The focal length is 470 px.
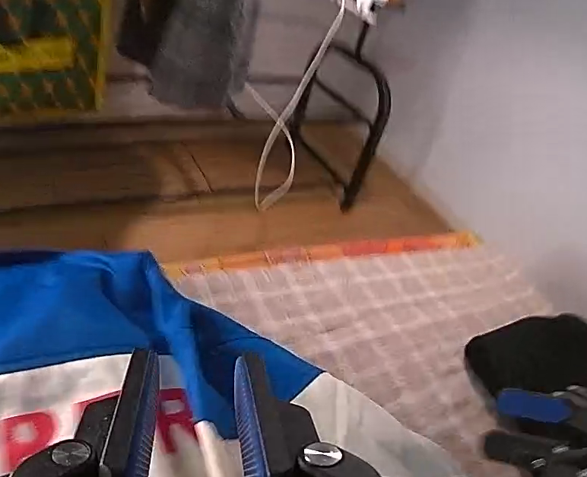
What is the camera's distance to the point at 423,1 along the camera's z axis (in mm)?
1302

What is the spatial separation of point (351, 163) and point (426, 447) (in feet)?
3.945

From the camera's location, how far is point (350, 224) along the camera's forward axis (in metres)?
1.211

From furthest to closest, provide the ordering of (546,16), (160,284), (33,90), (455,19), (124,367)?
1. (455,19)
2. (546,16)
3. (33,90)
4. (160,284)
5. (124,367)

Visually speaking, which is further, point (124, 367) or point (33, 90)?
point (33, 90)

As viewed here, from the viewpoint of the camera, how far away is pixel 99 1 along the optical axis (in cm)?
62.9

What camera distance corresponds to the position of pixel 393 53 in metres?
1.460

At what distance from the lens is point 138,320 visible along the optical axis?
13.81 inches

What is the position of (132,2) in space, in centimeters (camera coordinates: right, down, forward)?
(-26.1, -41.5, 69.6)

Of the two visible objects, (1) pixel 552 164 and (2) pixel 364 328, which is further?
(1) pixel 552 164

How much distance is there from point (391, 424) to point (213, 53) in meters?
0.560

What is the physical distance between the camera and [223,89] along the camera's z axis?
2.303 ft

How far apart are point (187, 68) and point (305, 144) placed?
2.490 ft

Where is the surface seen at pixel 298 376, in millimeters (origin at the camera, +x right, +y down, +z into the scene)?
(6, 107, 352)

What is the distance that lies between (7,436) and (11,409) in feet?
0.068

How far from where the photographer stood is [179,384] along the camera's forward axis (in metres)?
0.318

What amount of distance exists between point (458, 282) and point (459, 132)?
864 millimetres

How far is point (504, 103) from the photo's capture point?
3.819 feet

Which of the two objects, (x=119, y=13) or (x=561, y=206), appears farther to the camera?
(x=561, y=206)

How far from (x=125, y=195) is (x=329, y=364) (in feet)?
2.410

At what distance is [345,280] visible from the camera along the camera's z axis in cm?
52.1

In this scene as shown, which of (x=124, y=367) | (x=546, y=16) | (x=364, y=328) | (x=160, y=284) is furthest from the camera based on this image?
(x=546, y=16)

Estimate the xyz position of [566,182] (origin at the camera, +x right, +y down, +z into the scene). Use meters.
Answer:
(0.723, -0.139, 1.048)
